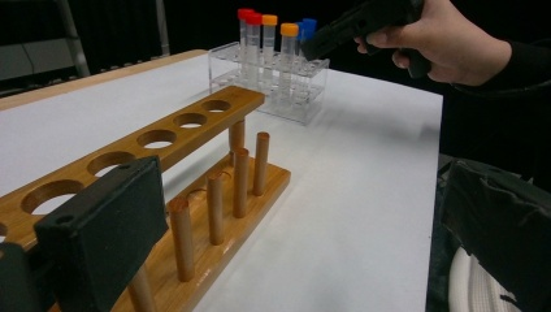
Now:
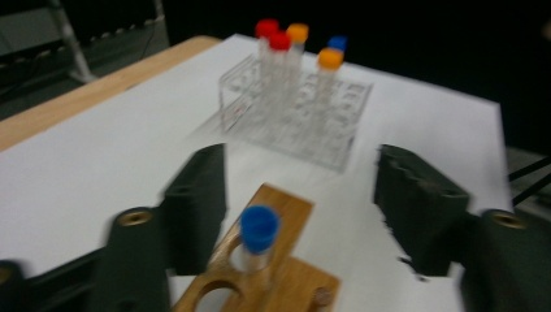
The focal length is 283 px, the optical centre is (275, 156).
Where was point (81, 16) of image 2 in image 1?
[94, 49]
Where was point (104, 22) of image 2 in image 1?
[114, 55]
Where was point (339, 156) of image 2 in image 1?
[303, 113]
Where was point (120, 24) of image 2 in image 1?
[127, 57]
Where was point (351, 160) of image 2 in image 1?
[313, 119]
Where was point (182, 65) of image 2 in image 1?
[182, 62]
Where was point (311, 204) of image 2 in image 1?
[262, 94]
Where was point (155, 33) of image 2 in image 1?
hidden
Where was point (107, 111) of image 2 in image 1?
[117, 84]
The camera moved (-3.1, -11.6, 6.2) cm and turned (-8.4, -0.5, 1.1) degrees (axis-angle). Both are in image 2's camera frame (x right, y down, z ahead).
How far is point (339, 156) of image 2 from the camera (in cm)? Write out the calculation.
Match in image 1: (303, 113)
Lens distortion: small
Without the rotation = (303, 113) rotated by (8.4, 0.5, -1.1) degrees = (305, 69)
Parallax in y = 69 − 156 = -87 px
Pixels from centre = 69 − 156 = -87 px
Depth = (focal length × move down − pixels from centre × move ahead) ÷ parallax = (283 × (-11.6) − (-87) × 6.2) ÷ (-87) = (-3282.8 − (-539.4)) ÷ (-87) = -2743.4 ÷ (-87) = 31.5 cm
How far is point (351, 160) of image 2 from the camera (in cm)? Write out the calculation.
Match in image 1: (313, 119)
Lens distortion: small
Without the rotation = (313, 119) rotated by (8.4, 0.5, -1.1) degrees = (316, 75)
Parallax in y = 75 − 160 = -85 px
Pixels from centre = 75 − 156 = -81 px
Depth = (focal length × move down − pixels from centre × move ahead) ÷ parallax = (283 × (-11.6) − (-81) × 6.2) ÷ (-85) = (-3282.8 − (-502.2)) ÷ (-85) = -2780.6 ÷ (-85) = 32.7 cm
